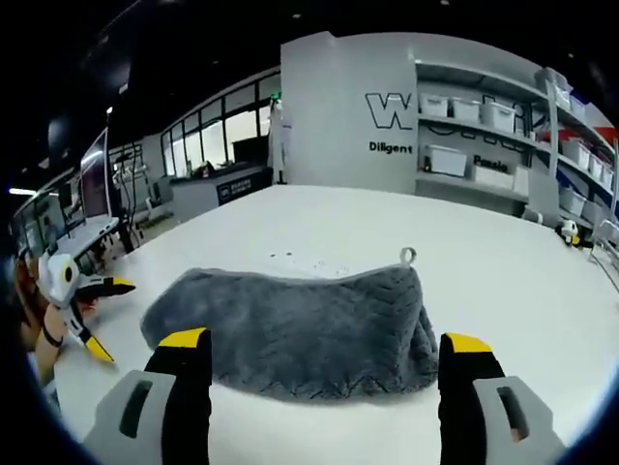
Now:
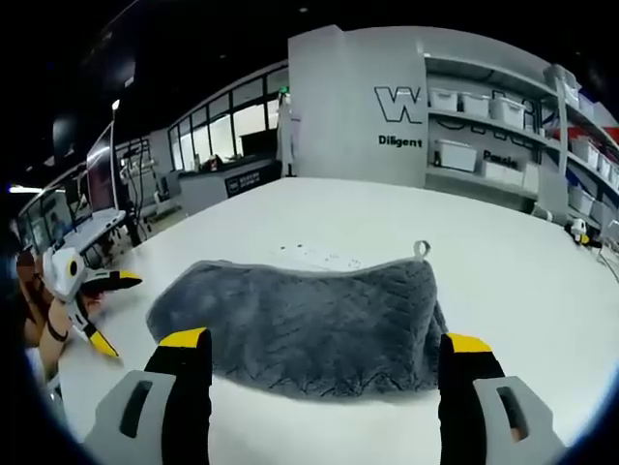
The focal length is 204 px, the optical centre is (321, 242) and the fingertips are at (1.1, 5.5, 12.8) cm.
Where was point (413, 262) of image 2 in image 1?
[399, 268]
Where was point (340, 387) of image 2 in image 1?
[328, 389]
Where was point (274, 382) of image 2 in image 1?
[265, 385]
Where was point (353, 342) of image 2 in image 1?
[340, 347]
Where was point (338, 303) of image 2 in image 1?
[325, 309]
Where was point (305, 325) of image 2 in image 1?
[293, 330]
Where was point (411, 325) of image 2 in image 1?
[396, 330]
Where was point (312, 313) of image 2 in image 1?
[301, 319]
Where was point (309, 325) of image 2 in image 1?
[298, 331]
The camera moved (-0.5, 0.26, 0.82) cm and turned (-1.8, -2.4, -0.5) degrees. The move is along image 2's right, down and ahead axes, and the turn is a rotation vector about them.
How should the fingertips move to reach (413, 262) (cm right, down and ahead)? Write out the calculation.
In image 1: (399, 268)
Lens distortion: small
Without the rotation = (399, 268) rotated by (1.8, 2.4, 0.5) degrees = (408, 263)
Disparity in x = 408 - 413 = -5 px, too small to triangulate
Estimated depth ≈ 22.9 cm
Right of the camera ≈ 11.0 cm
Down from the camera ≈ 2.4 cm
From the fingertips = (right, down, depth) - fingertips = (11.0, 2.4, 22.9) - (1.1, 5.5, 12.8) = (9.9, -3.1, 10.1) cm
Would the fingertips close on that exact spot? no
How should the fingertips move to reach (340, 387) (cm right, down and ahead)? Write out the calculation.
In image 1: (328, 389)
Lens distortion: too large to triangulate
Estimated depth ≈ 14.1 cm
Right of the camera ≈ 1.6 cm
Down from the camera ≈ 12.2 cm
From the fingertips = (right, down, depth) - fingertips = (1.6, 12.2, 14.1) - (1.1, 5.5, 12.8) = (0.5, 6.7, 1.3) cm
Would the fingertips close on that exact spot? no
